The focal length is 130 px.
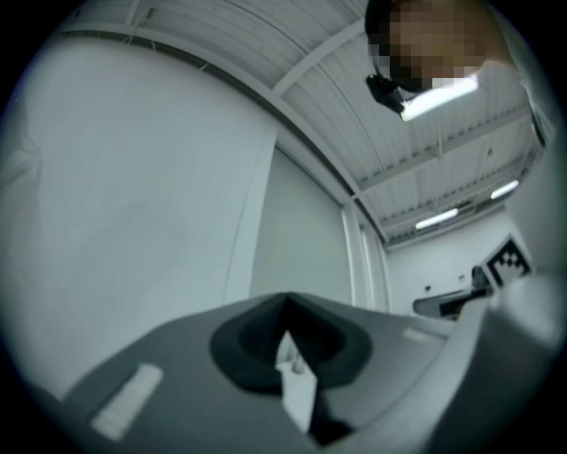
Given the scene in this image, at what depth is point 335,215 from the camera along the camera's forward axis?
178.7 centimetres

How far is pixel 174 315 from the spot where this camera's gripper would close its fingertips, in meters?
0.403

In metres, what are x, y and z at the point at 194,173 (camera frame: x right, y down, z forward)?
(-0.355, -0.211, 0.450)

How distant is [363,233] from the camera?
102.65 inches

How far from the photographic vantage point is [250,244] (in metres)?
0.530

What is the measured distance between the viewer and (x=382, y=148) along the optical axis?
1449 mm

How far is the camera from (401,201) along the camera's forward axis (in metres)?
2.308

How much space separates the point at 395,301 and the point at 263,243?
481.2 cm

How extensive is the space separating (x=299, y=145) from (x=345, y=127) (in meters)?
0.654

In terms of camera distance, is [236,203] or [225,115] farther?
[225,115]

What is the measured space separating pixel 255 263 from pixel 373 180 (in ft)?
7.250

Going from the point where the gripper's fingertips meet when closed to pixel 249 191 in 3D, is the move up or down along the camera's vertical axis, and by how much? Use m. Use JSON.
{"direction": "up", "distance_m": 0.220}

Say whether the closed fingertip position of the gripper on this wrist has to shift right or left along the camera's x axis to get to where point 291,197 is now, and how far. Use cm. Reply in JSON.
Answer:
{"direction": "right", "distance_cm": 5.8}

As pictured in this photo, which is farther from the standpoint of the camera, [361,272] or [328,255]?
[361,272]

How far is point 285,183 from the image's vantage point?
3.779 feet

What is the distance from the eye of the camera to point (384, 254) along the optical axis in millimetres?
3215

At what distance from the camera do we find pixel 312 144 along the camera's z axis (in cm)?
150.2

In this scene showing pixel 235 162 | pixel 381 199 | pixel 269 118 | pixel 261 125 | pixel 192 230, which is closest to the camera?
pixel 192 230

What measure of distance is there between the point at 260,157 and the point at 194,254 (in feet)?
2.172

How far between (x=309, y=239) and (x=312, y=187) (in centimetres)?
71.8

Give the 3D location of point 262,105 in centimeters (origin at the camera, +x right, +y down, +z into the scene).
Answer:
(-22.5, -126.8, 109.7)

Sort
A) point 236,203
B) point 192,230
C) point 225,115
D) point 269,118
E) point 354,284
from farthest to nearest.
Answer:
point 354,284
point 269,118
point 225,115
point 236,203
point 192,230

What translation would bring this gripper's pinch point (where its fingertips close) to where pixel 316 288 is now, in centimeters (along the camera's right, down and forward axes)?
(24.8, 43.8, 87.3)

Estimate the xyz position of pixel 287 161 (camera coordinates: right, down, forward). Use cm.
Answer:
(3.3, -68.3, 132.3)

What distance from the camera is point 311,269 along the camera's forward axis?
100.8 cm

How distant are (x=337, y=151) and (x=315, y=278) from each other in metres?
1.634

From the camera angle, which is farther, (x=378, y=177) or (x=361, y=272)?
(x=378, y=177)
